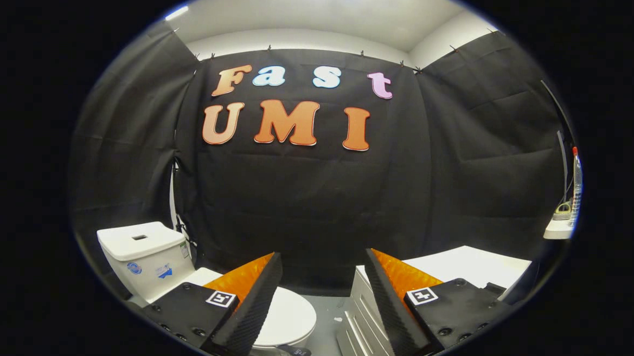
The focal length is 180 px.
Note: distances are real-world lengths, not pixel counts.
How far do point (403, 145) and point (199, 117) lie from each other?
1578 mm

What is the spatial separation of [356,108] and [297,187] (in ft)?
2.38

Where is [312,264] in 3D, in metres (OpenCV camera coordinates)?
(-0.038, 0.715, 1.113)

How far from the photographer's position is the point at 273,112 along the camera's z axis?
42.76 inches

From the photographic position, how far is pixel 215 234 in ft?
3.91

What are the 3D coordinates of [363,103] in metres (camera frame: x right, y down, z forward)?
(0.313, -0.595, 1.077)

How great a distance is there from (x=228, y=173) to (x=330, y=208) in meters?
0.75

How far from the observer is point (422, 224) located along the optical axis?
1020 mm

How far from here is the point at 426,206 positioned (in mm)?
1014

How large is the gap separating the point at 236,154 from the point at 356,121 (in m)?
0.84

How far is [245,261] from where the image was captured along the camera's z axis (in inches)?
46.36

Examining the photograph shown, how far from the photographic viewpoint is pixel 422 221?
3.344ft

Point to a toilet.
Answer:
[151,262]

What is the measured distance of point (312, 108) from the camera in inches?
42.45

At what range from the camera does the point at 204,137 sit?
111.7 cm
